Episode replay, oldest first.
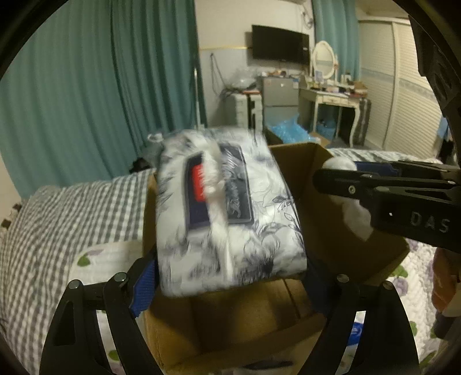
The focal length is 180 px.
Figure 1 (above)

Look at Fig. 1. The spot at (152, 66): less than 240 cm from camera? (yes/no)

Yes

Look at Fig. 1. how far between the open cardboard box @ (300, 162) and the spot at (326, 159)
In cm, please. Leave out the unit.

4

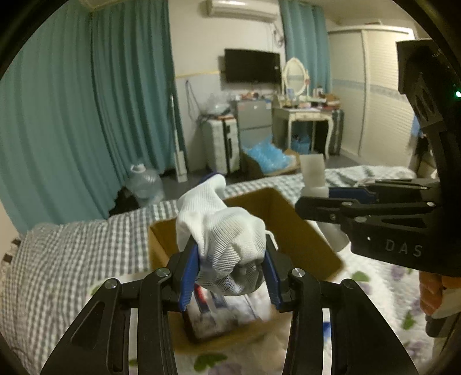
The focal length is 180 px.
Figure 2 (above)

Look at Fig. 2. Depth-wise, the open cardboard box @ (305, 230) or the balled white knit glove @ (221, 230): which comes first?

balled white knit glove

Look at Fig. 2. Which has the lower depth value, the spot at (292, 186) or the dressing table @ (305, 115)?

spot at (292, 186)

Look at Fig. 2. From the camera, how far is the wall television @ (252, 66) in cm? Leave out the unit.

166

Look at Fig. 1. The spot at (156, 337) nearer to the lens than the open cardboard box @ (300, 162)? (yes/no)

Yes

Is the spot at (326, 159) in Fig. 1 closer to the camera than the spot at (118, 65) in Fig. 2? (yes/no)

Yes

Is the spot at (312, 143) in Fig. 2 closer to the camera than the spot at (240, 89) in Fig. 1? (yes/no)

No

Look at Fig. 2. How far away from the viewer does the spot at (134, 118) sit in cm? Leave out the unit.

165

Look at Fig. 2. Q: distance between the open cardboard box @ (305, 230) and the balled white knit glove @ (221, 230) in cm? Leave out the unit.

19

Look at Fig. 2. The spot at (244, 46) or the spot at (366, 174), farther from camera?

spot at (244, 46)

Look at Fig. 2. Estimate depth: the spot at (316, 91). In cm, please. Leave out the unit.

197

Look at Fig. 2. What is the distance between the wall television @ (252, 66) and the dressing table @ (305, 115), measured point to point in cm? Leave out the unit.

84

